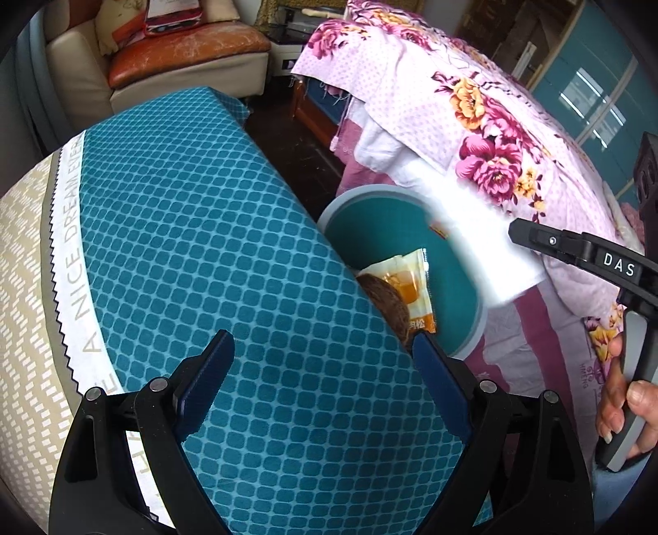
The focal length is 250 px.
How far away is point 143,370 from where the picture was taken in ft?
0.39

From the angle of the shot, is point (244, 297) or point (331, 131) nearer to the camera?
point (244, 297)

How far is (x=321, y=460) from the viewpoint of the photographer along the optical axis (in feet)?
0.40

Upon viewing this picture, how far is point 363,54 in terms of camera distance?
0.38m

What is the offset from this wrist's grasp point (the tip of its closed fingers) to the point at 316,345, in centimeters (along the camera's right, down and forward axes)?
(-0.3, 1.4, 2.3)

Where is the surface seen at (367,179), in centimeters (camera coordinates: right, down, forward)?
(9.7, -18.9, 51.1)

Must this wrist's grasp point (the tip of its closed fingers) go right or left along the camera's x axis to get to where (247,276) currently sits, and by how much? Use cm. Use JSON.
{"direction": "left", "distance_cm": 4.9}

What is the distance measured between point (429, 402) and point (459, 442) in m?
0.05

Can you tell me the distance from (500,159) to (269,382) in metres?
0.40

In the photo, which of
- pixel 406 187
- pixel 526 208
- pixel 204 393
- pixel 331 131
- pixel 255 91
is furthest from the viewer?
pixel 255 91

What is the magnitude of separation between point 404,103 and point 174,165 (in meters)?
0.38

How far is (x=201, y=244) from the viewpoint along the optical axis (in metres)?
0.17

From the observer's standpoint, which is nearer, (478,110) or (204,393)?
(204,393)

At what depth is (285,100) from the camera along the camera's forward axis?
1.13 metres

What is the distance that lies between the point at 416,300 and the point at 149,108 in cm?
43.6

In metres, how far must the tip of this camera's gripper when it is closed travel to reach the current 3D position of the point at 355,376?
0.04

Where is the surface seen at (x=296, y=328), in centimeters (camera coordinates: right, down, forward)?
(-1.6, 3.8, 15.6)

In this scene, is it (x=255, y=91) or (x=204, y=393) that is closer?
(x=204, y=393)

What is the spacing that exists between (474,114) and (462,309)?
0.964 feet

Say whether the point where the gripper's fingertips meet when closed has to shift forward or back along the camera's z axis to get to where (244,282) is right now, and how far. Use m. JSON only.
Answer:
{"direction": "forward", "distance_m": 0.031}

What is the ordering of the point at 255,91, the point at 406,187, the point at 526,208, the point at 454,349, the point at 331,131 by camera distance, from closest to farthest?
the point at 454,349 → the point at 526,208 → the point at 406,187 → the point at 331,131 → the point at 255,91

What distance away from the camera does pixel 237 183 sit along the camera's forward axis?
19.4 cm

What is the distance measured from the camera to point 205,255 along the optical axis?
6.41 inches

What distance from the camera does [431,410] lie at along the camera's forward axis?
147 millimetres

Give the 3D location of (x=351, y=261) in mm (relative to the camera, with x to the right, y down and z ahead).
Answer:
(50, -11, 431)

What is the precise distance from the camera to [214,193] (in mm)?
187

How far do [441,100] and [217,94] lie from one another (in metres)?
0.35
